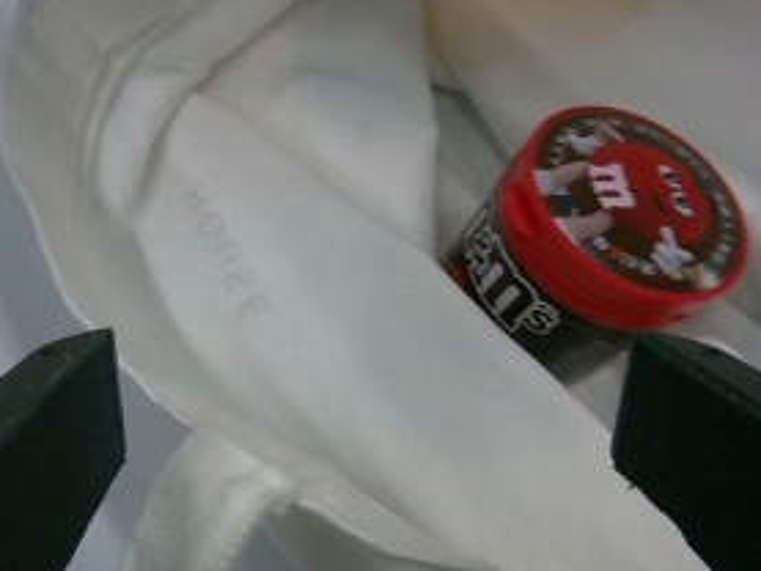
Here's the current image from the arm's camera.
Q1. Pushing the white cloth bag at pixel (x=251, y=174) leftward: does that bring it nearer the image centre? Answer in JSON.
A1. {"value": "no"}

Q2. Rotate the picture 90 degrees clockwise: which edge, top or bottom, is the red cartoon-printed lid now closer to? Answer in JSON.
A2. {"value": "bottom"}

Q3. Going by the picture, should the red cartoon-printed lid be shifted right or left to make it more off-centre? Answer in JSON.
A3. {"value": "right"}

